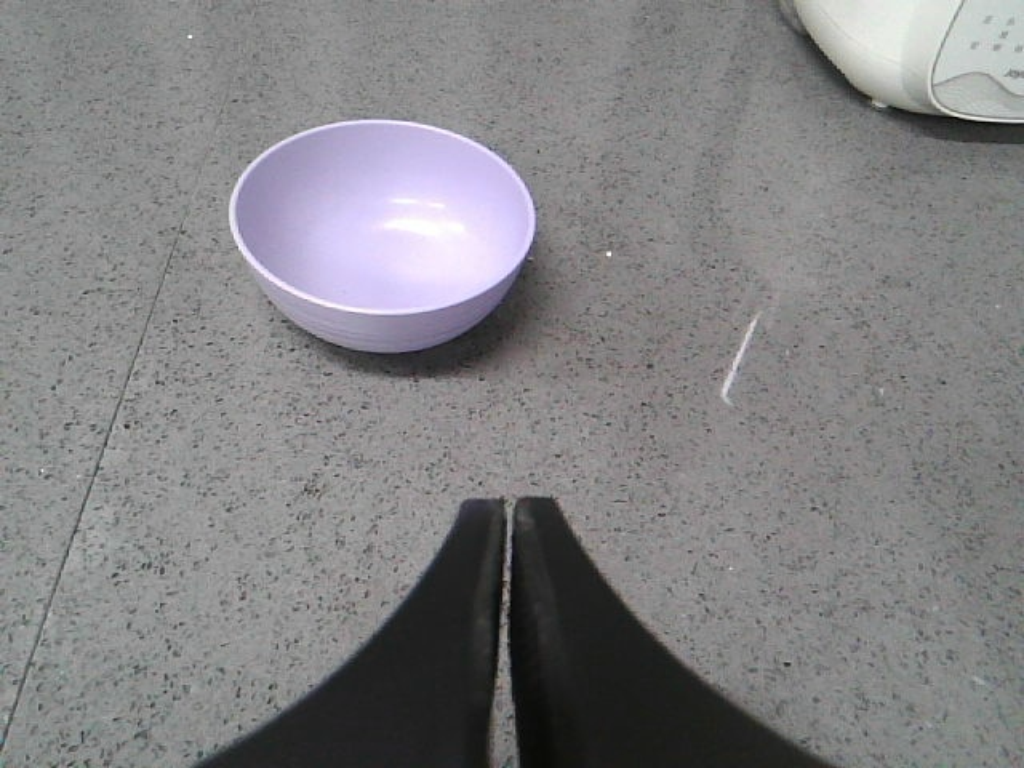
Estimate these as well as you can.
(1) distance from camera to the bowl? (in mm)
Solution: 408
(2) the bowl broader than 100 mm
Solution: Yep.
